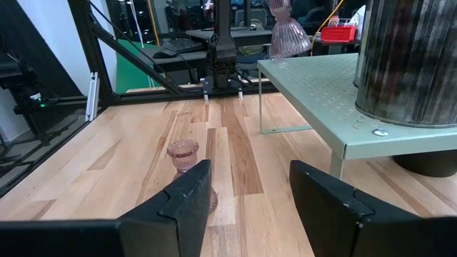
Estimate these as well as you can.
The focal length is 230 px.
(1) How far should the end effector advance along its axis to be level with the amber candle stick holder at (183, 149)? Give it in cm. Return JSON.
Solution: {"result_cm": 16.0}
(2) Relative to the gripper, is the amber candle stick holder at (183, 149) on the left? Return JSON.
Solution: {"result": true}
